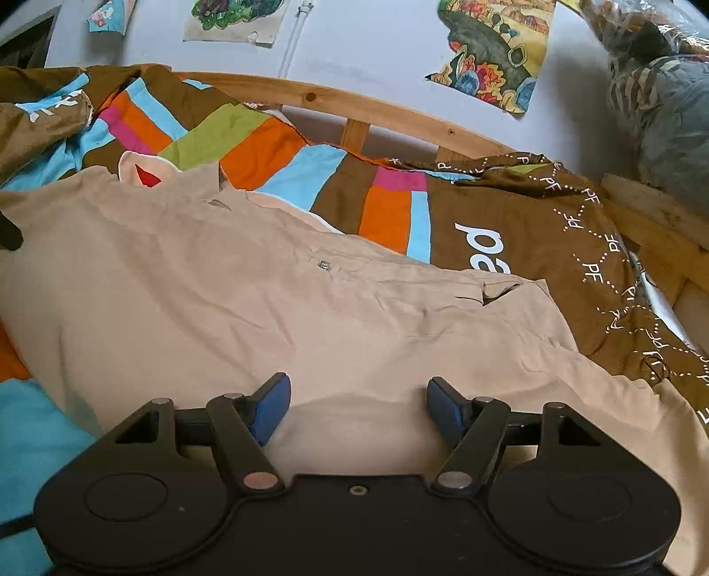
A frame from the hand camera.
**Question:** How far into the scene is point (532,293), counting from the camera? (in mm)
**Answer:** approximately 277 millimetres

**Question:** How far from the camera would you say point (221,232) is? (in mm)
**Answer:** approximately 220 millimetres

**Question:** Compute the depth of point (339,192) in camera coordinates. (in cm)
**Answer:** approximately 45.6 centimetres

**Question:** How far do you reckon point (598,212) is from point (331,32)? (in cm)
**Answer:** approximately 66.3 centimetres

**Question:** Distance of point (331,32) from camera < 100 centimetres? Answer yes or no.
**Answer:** yes

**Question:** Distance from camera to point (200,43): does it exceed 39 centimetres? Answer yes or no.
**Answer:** yes

